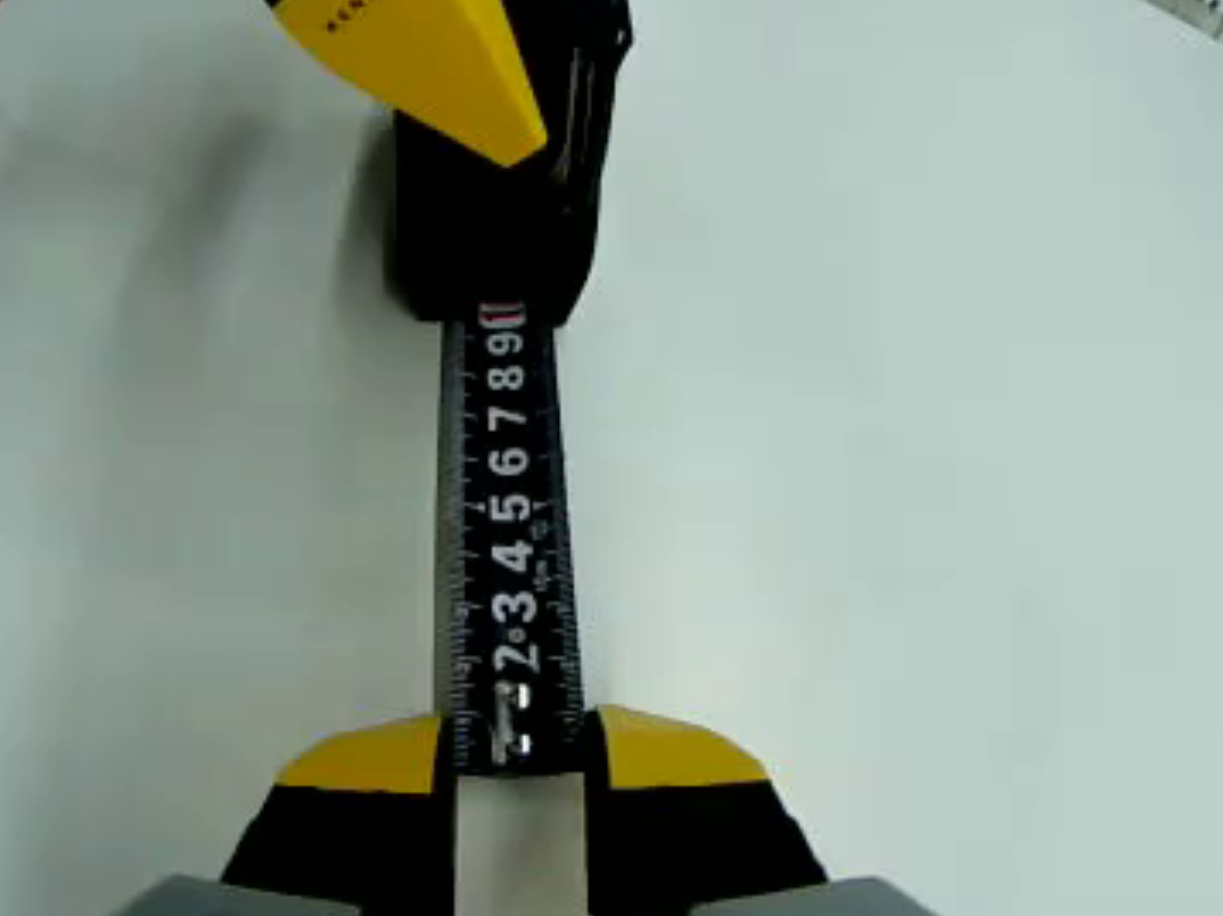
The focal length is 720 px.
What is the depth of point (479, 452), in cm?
14.0
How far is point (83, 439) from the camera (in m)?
0.151
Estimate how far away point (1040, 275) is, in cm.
19.7
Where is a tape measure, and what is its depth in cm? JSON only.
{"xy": [514, 705], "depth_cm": 11.3}
